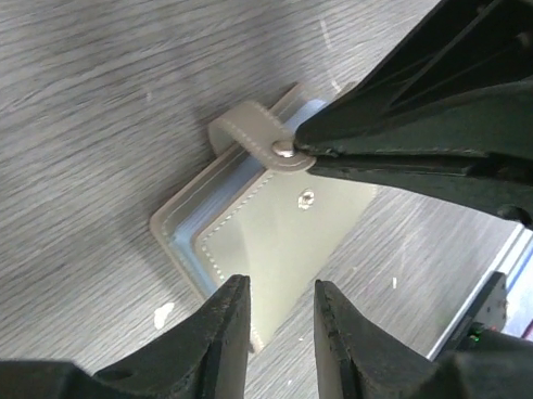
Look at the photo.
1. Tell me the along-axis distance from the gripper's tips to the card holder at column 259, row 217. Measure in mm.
roughly 34mm
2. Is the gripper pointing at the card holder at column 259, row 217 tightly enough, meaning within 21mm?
yes
